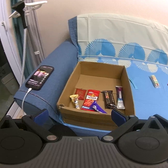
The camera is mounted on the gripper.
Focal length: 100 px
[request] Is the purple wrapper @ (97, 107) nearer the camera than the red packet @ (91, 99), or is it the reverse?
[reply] the purple wrapper
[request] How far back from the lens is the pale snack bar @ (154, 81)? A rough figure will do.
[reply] about 557 mm
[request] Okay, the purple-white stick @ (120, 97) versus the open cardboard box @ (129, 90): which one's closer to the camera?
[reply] the open cardboard box
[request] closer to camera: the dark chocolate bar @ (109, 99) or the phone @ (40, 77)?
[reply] the phone
